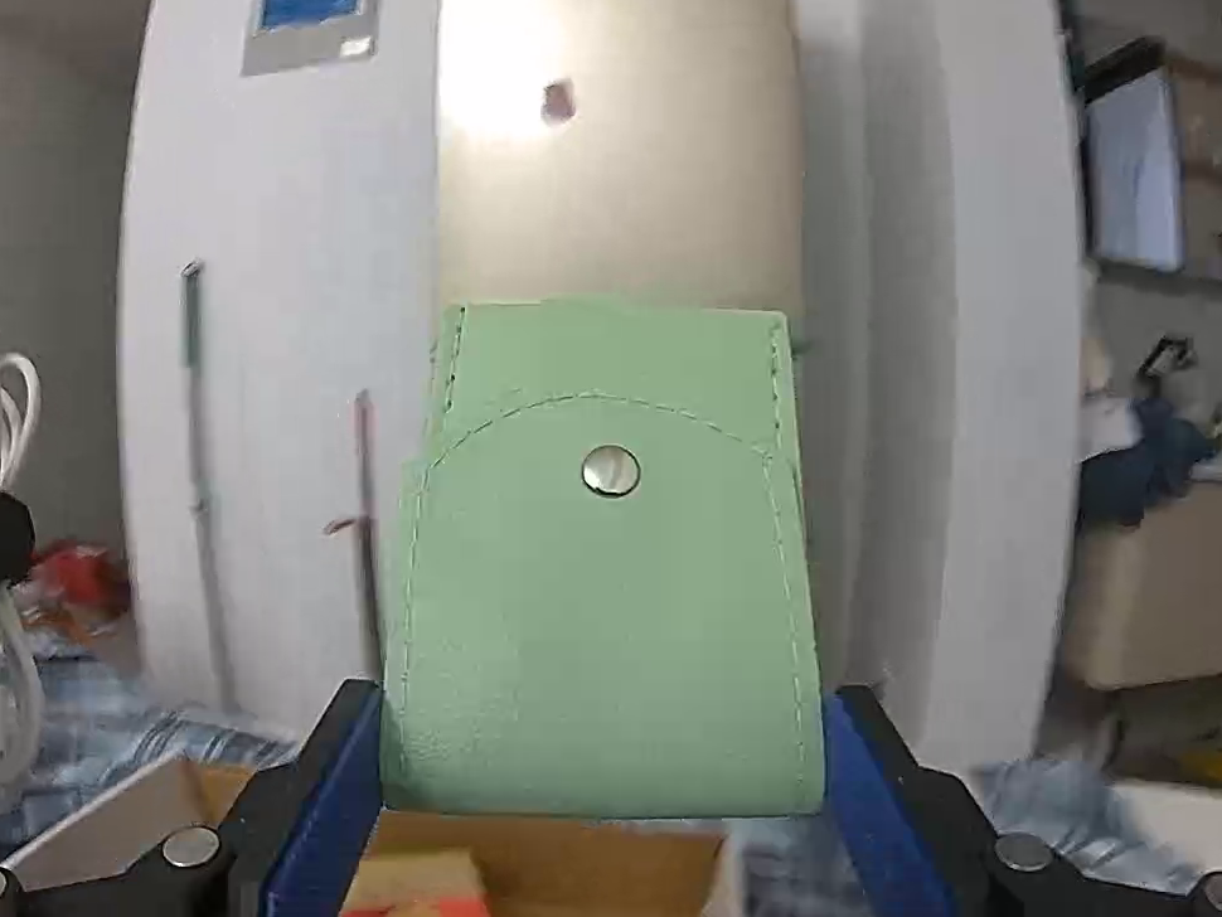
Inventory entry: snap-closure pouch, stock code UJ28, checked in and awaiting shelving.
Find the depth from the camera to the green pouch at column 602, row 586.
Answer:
12.4 cm
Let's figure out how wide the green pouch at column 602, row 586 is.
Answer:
6.9 cm
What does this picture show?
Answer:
A gripper holds a light green pouch with a flap and a round metal snap in a cluttered room, with an open cardboard box below it.
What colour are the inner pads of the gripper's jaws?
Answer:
Blue
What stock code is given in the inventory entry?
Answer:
UJ28
